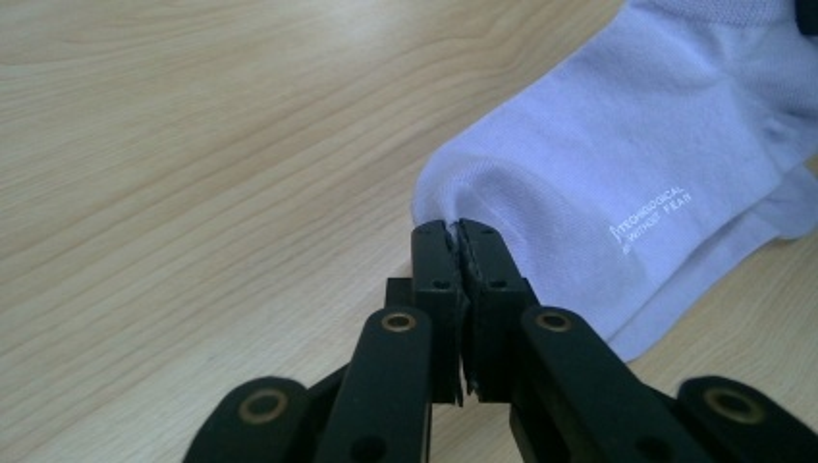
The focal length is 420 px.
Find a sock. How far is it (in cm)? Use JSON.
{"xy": [620, 161], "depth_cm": 14.8}
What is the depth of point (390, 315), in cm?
7.5
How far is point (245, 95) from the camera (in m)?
0.209
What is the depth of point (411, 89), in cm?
22.1
